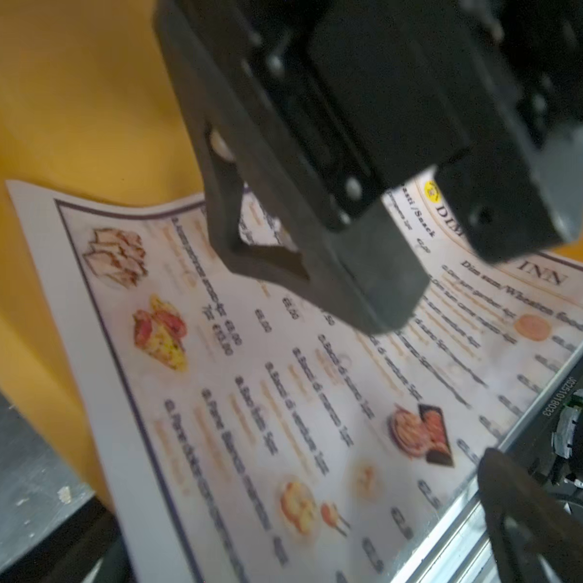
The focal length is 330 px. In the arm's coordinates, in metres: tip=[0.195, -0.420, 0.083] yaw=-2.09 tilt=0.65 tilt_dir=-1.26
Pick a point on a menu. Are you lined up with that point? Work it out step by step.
Menu: at (316, 434)
Where the gripper would land if lowered straight down: (318, 467)
Error right in the image: about -0.001 m
Error up in the image: about 0.010 m
Image right, in the arm's axes = (cos(yaw), sin(yaw)) = (cos(-2.09), sin(-2.09)) = (-0.496, -0.868)
Image up, in the arm's axes = (-sin(yaw), cos(yaw)) = (0.868, -0.496)
Move = error right * image right + error up * image up = -0.001 * (-0.496, -0.868) + 0.010 * (0.868, -0.496) = (0.009, -0.004) m
Goal = tip + move = (0.195, -0.420) + (0.009, -0.004) = (0.204, -0.424) m
Length of the move = sqrt(0.009^2 + (-0.004)^2) = 0.010 m
Lined up (within 0.02 m)? 0.010 < 0.02, so yes
